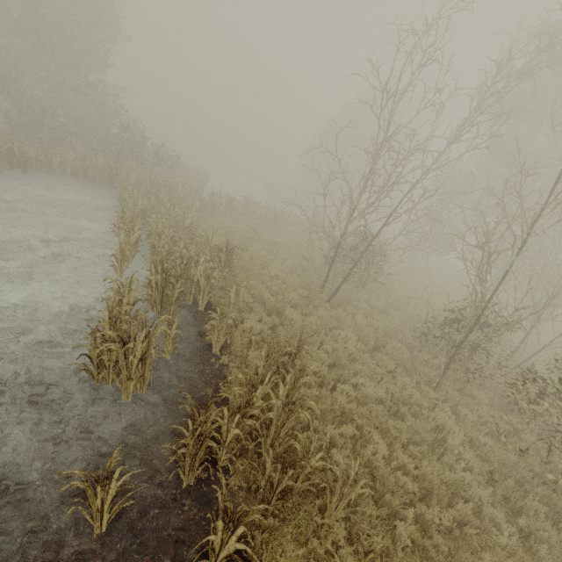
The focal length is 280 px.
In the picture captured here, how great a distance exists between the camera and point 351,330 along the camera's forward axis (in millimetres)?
10375

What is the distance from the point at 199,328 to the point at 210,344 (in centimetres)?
77

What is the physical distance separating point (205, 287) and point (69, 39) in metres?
28.4

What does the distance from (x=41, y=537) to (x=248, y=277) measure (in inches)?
355

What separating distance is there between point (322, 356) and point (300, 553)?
468 centimetres

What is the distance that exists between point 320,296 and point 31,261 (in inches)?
407

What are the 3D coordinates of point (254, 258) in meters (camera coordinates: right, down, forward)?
(-1.27, -1.07, 13.37)

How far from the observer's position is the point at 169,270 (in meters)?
7.68

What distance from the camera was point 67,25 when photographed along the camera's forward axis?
70.6 ft

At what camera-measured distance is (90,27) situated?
23.9 meters

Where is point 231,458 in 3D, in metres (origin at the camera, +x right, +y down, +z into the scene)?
(-0.89, 3.18, 5.03)

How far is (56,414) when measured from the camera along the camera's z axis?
195 inches

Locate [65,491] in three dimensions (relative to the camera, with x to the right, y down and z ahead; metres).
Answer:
(-3.07, 3.00, 4.01)

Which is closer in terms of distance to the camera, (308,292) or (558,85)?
(308,292)

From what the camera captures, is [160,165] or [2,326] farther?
[160,165]

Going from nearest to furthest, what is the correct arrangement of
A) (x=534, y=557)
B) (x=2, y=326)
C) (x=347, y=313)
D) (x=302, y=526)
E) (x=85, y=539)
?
(x=85, y=539)
(x=302, y=526)
(x=534, y=557)
(x=2, y=326)
(x=347, y=313)

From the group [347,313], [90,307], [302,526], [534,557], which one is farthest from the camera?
[347,313]

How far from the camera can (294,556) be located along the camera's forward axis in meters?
4.04

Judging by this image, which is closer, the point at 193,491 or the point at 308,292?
the point at 193,491

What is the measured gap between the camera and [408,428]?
21.3 ft

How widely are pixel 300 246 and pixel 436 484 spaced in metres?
14.9

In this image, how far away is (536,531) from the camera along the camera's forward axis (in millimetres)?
5164

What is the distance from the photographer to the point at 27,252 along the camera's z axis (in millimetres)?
9555
